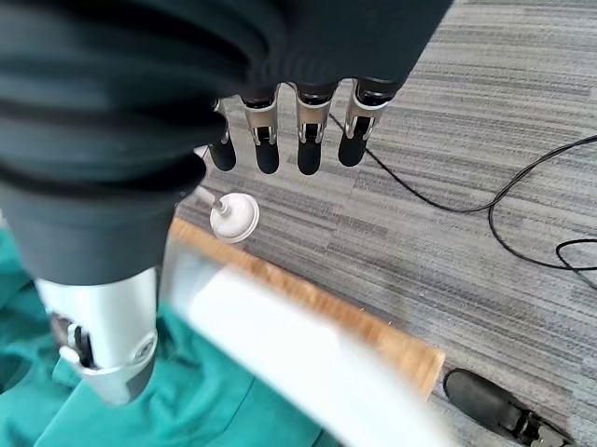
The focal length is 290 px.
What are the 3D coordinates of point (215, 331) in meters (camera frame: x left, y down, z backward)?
(0.033, 0.044, -0.139)

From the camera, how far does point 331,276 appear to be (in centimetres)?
67.0

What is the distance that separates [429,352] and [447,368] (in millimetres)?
403

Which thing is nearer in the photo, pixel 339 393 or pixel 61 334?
pixel 61 334

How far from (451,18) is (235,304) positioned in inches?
36.30

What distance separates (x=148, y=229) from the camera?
69 mm

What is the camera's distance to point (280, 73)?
7.3 centimetres

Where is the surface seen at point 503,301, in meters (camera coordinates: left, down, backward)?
(-0.398, 0.115, -0.536)

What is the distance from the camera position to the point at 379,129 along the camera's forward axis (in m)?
0.701

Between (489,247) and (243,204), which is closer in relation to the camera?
(489,247)

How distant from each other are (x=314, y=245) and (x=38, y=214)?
2.141 ft

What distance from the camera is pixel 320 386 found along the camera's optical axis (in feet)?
0.382

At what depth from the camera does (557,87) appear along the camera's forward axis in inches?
23.79

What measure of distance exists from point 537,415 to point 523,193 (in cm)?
39.4

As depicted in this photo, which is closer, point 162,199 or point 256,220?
point 162,199

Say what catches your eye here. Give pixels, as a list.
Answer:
- teal cloth [187,401]
- small white round cap [233,215]

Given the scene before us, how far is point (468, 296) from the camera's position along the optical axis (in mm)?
556

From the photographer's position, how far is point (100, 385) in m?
0.097
